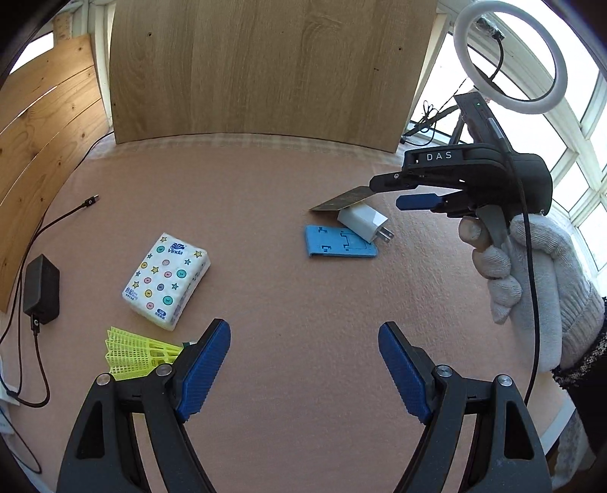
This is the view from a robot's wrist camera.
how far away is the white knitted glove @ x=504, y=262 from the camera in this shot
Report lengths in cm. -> 12.4 centimeters, roughly.
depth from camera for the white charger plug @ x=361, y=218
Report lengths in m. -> About 0.237 meters from the camera.
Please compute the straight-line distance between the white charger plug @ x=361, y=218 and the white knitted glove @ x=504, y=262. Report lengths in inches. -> That's roughly 5.9 inches.
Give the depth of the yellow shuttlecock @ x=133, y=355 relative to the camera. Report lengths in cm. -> That's 11.2 centimeters.
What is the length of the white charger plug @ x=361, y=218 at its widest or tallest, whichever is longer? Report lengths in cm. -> 6.2 centimeters end to end.
